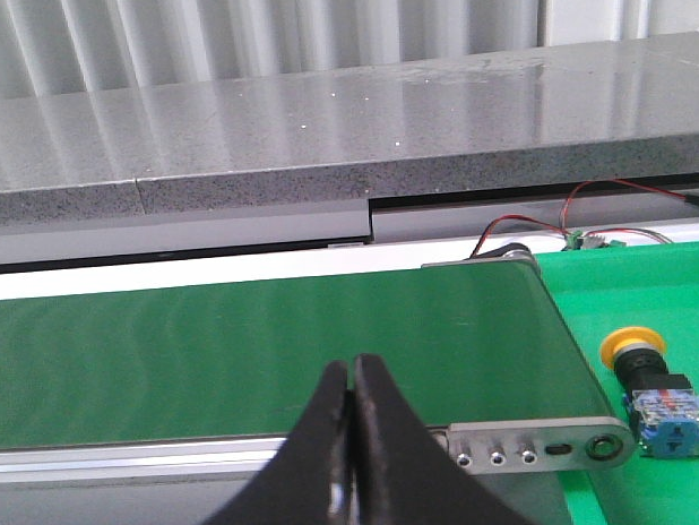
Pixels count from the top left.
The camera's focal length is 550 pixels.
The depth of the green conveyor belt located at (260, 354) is 0.321m.
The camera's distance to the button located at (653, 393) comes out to 0.315m.
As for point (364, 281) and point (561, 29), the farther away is point (561, 29).
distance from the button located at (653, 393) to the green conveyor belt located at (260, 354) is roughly 0.223m
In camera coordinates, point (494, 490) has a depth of 0.268m.
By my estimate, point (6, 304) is 0.407m from the camera.
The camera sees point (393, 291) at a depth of 0.366m.
